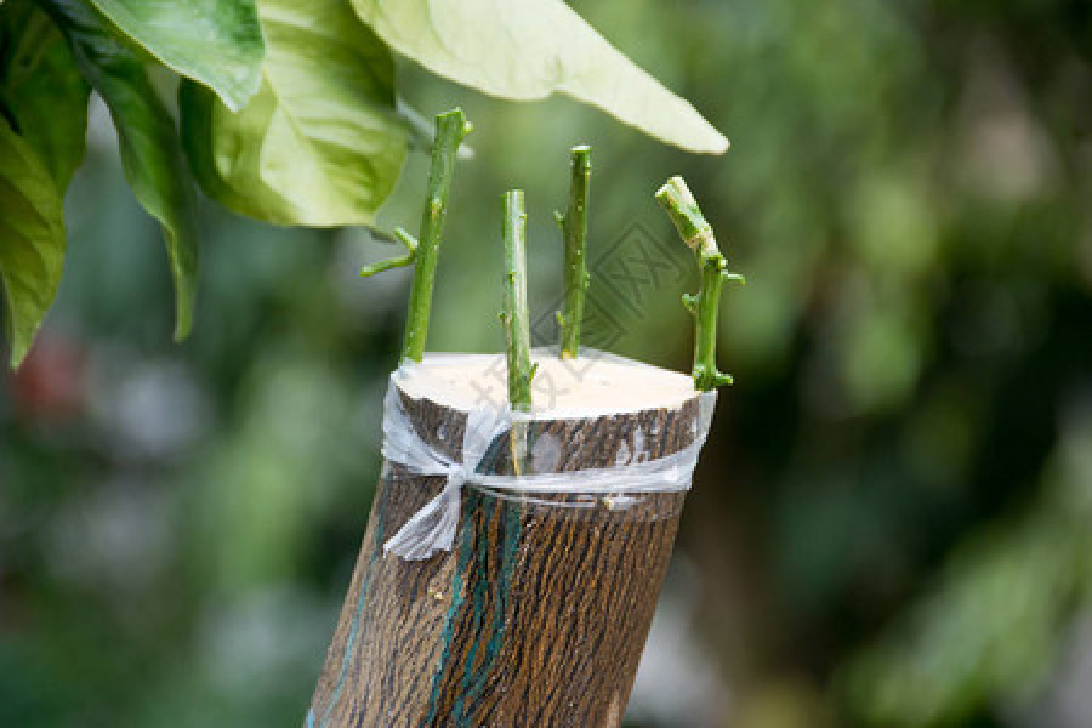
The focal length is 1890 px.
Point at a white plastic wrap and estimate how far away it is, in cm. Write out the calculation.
Location: (525, 486)
Endpoints: (389, 462), (697, 459)
Span in pixels = √((697 - 389)² + (462 - 459)²) = 308 px
True span ≈ 9.8 cm
Depth = focal length · true span / span in pixels = 1890 · 9.8 / 308 = 60.1 cm
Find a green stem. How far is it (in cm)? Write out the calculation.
Location: (433, 229)
Endpoints: (411, 360), (452, 110)
Span in pixels = √((452 - 411)² + (360 - 110)²) = 253 px
True span ≈ 8.2 cm
Depth = focal length · true span / span in pixels = 1890 · 8.2 / 253 = 61.3 cm
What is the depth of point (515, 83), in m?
0.613
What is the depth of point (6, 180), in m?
0.656
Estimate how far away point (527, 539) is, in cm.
59.7
